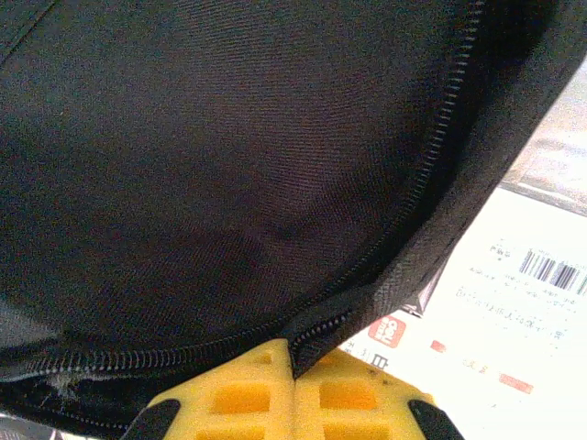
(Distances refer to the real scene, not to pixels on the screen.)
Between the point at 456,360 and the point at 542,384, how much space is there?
4.3 cm

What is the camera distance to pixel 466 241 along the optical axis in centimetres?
19.8

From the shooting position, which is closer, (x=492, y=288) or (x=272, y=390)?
(x=272, y=390)

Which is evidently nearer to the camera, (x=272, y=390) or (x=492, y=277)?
(x=272, y=390)

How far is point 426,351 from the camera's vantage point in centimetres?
21.2

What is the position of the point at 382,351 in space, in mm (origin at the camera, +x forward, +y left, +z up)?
(223, -55, -79)

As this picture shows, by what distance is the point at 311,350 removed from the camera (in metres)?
0.081

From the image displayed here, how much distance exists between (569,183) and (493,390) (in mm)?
118

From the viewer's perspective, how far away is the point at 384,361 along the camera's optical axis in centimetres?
22.3

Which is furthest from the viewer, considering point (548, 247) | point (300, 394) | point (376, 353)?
point (376, 353)

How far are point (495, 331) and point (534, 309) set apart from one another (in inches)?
0.90

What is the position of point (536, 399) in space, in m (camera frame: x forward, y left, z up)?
(0.193, -0.131, -0.095)

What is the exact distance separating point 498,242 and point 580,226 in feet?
0.121

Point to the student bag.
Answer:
(229, 165)

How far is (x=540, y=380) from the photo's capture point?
0.192 meters

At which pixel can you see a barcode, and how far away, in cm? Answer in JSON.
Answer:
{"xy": [550, 271], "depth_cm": 18.4}

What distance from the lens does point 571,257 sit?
180mm

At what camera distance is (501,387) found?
199 millimetres

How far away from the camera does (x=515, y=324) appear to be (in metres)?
0.193
